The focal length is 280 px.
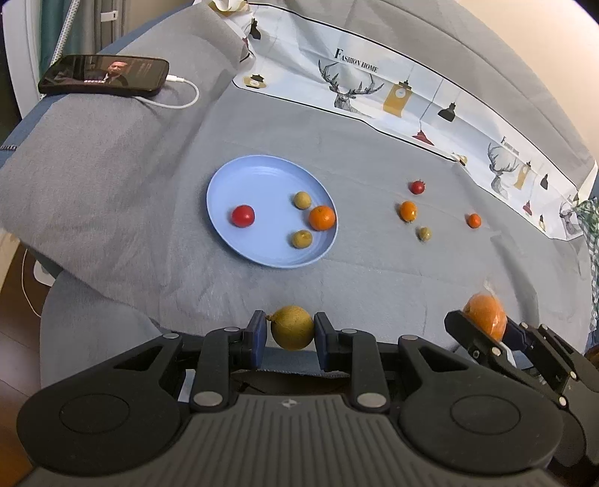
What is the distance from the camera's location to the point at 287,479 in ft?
0.121

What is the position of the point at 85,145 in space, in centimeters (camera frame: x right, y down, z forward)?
(-18.6, -9.4, 18.7)

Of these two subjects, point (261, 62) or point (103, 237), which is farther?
point (261, 62)

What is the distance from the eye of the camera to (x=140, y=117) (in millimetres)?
236

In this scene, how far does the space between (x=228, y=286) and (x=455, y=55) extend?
2.593ft

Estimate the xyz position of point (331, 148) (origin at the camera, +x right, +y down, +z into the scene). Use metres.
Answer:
(0.079, -0.205, 0.532)

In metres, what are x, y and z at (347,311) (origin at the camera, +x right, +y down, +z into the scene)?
(0.076, 0.084, 0.375)

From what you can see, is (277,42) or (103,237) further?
(277,42)

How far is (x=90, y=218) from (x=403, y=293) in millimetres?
428

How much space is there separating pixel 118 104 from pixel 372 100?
0.657 metres

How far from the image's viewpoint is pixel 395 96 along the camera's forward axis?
647 mm

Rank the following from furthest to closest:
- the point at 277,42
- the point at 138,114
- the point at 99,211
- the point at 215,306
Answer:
the point at 277,42 > the point at 215,306 > the point at 138,114 > the point at 99,211

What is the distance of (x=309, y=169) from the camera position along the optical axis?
0.482 meters

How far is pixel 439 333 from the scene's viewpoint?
40.8cm

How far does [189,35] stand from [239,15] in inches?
7.71

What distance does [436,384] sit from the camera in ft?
0.199

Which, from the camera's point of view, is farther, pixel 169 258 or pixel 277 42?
pixel 277 42

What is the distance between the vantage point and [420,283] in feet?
1.452

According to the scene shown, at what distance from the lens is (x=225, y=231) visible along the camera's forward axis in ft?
1.174

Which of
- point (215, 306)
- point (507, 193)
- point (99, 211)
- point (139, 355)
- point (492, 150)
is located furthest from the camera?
point (507, 193)

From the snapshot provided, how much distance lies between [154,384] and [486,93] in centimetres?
93.7

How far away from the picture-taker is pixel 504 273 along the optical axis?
551mm

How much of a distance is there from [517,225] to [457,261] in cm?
47.6
